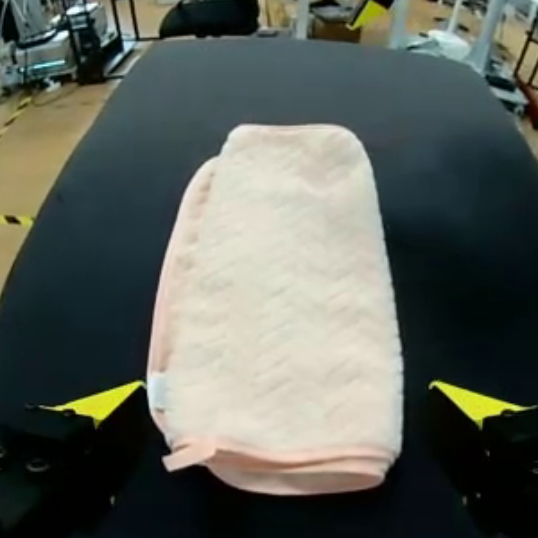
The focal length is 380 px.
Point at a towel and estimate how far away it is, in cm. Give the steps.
Pixel: (275, 295)
Opposite edges: (155, 310), (395, 310)
Span in pixels = 395 - 155 = 240 px
True span: about 20.8 cm
Depth = focal length * true span / span in pixels = 380 * 20.8 / 240 = 32.9 cm
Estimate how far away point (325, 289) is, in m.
0.314
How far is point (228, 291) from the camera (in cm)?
31.3
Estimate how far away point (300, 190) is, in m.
0.382
